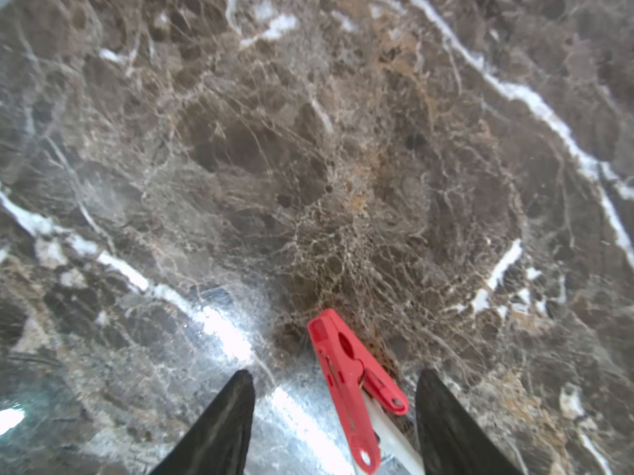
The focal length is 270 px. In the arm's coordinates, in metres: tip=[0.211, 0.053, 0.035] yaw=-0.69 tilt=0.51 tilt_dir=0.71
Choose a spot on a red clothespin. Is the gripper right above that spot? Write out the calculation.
Red clothespin: at (353, 381)
Spot straight below the gripper: (330, 368)
Offset right in the image ≈ 0.008 m
Offset up in the image ≈ -0.004 m
Image right, in the arm's axes = (cos(yaw), sin(yaw)) = (cos(-0.69), sin(-0.69)) = (0.771, -0.637)
Image up, in the arm's axes = (-sin(yaw), cos(yaw)) = (0.637, 0.771)
Move = offset right × image right + offset up × image up = 0.008 × (0.771, -0.637) + (-0.004) × (0.637, 0.771) = (0.004, -0.008) m
New position = tip + move = (0.211, 0.053) + (0.004, -0.008) = (0.215, 0.045) m
Length of the move = √(0.004² + (-0.008)²) = 0.009 m
Lined up (within 0.02 m)? 0.009 < 0.02, so yes
